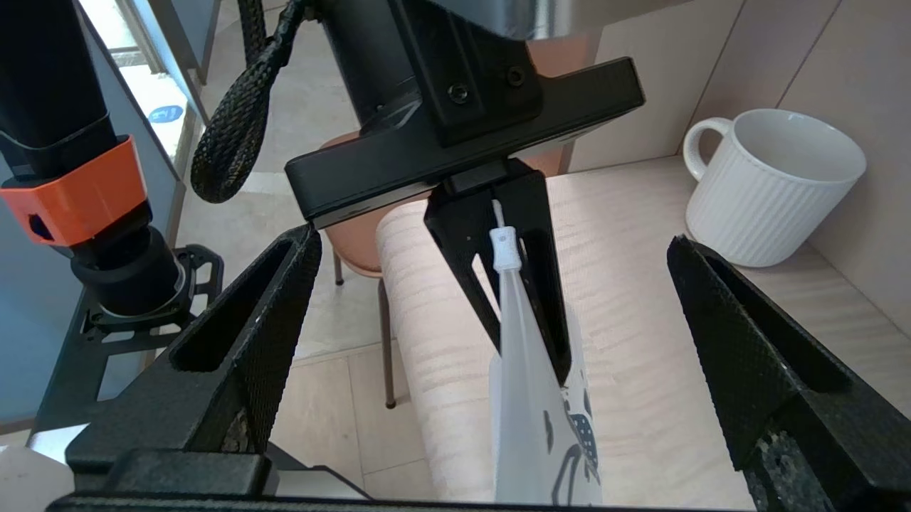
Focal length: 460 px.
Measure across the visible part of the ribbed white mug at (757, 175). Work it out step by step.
Real size ~ 12.0 cm
Edges: (698, 122), (816, 228)
Apparent size = sqrt((816 - 698)**2 + (228 - 122)**2) = 159 px
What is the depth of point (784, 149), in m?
0.353
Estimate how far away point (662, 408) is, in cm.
29.2
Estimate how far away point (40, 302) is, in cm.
82.7
